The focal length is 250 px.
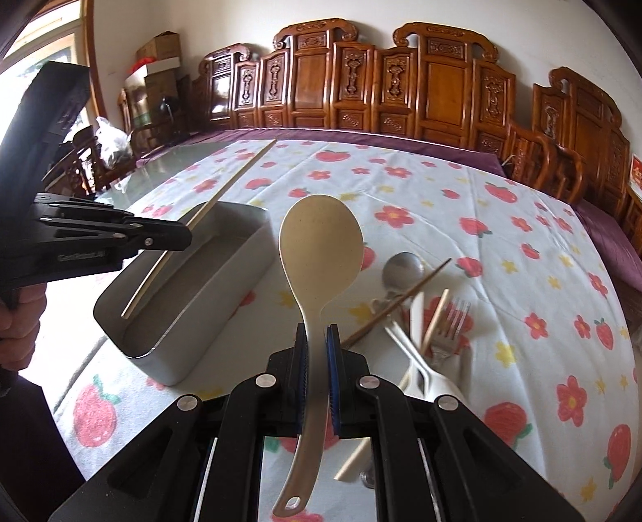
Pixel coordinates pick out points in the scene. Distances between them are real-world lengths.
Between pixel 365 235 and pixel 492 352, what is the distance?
203mm

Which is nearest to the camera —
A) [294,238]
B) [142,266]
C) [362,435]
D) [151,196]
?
[362,435]

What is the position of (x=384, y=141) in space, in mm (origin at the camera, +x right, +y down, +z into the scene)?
(273, -511, 975)

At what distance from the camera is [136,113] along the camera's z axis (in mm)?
1277

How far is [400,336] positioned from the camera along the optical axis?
7.98 inches

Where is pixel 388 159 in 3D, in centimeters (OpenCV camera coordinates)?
(15.2, -22.6, 52.0)

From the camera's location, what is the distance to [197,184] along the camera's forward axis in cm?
49.2

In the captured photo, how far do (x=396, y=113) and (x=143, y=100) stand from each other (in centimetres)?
175.3

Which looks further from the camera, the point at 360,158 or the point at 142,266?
the point at 360,158

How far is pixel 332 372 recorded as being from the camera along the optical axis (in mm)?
82

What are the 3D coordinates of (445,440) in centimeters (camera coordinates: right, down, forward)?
(3.2, 4.6, 4.7)

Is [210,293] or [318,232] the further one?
[210,293]

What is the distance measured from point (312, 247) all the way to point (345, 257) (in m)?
0.018

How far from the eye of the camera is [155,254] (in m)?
0.250

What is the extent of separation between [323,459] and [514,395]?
168 mm

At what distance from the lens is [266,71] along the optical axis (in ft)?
3.898

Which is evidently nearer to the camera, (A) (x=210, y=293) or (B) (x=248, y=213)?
(A) (x=210, y=293)

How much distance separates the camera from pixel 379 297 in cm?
24.1

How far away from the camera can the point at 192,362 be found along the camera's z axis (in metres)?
0.186

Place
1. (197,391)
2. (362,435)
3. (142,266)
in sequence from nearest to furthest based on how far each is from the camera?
(362,435) → (197,391) → (142,266)

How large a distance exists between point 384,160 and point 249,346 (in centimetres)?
47.5

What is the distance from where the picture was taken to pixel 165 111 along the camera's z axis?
4.431ft

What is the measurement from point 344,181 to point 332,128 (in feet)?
3.137
